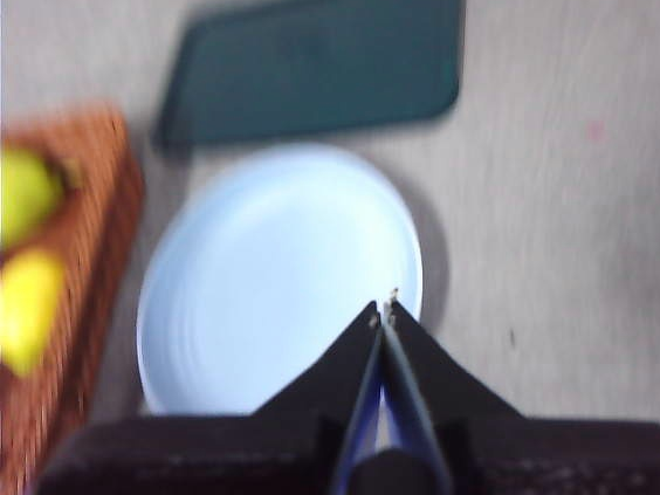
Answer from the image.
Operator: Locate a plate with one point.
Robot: (x=282, y=273)
